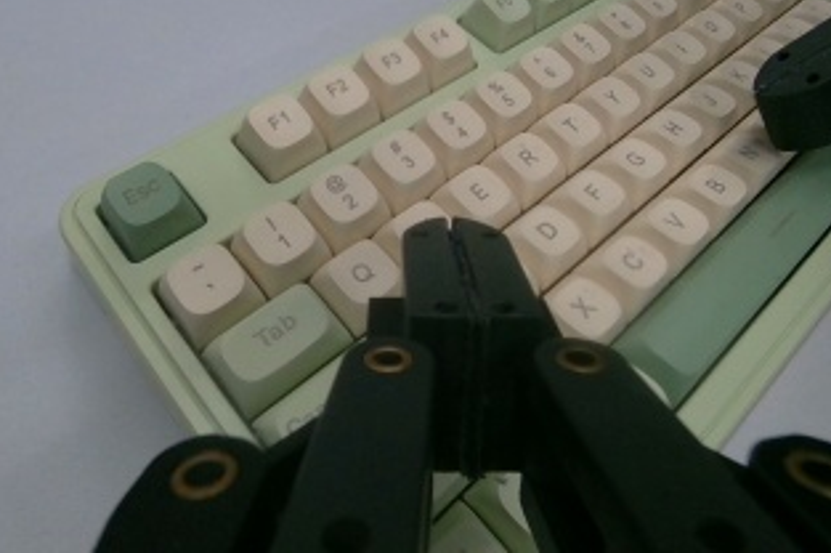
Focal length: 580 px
### Should the keyboard @ 545,115 be slid right or left to be centred horizontally, assuming the camera doesn't move?
left

### Getting the keyboard @ 545,115 to the key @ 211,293 means moving it which way on screen, right or left?
left

### To get to the green space bar in this view, which way must the keyboard @ 545,115 slide, left or right?
right

### Is the key narrow enough for a 3 centimeters grip?
yes

### With the keyboard @ 545,115 as the fixed target, is the key moved down or up in the image?
up

### Which direction on screen, down or up, brings the green space bar to the keyboard @ 545,115?
up

